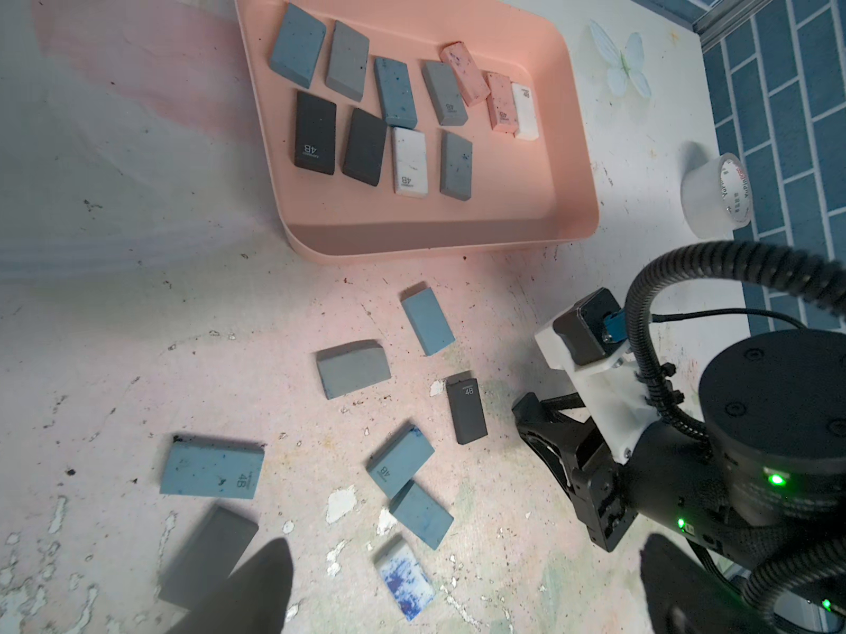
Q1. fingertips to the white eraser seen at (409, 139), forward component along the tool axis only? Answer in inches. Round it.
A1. 10 in

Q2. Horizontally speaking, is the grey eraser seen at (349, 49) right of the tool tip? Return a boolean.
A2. false

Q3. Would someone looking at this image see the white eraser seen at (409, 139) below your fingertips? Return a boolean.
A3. false

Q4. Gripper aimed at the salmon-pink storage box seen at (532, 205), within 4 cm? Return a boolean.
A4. false

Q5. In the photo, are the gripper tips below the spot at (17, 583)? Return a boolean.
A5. false

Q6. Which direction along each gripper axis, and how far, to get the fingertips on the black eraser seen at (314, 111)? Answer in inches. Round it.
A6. 4 in to the left, 4 in up, 8 in forward

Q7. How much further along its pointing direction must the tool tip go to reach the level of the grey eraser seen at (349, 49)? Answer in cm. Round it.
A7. 26 cm

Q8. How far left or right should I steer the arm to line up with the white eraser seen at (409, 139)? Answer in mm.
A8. 43 mm to the left

